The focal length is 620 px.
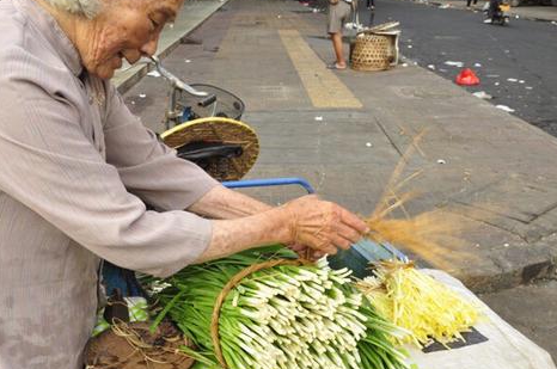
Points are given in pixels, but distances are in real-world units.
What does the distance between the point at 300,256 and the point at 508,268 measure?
2609 mm

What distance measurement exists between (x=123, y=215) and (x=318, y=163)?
14.3 ft

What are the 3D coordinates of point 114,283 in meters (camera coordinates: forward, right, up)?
(1.89, -0.51, -0.31)

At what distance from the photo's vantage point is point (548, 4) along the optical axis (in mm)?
30587

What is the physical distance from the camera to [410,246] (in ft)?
6.23

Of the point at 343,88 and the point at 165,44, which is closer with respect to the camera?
the point at 343,88

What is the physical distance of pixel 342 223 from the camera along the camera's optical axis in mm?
1524

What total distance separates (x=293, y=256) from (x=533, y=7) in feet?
103

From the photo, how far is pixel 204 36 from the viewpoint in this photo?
1637 centimetres

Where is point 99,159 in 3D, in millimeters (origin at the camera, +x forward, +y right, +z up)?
(1235, -364, 51)

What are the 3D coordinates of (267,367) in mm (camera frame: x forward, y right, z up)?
(1362, -26, -403)

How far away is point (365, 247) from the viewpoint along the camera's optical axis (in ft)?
6.84

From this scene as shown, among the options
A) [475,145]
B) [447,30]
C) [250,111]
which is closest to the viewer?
[475,145]

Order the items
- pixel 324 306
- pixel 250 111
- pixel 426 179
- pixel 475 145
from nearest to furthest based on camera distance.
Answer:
pixel 324 306 < pixel 426 179 < pixel 475 145 < pixel 250 111

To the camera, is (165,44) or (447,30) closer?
(165,44)

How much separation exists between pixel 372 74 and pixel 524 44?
717 cm

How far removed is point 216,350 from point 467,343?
72cm

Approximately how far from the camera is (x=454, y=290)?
1917 mm

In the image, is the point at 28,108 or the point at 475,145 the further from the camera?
the point at 475,145

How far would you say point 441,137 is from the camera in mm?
6353

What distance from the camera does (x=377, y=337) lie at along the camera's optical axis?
1.54m

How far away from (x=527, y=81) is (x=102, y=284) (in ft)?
33.0

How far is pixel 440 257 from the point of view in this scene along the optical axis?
293 cm
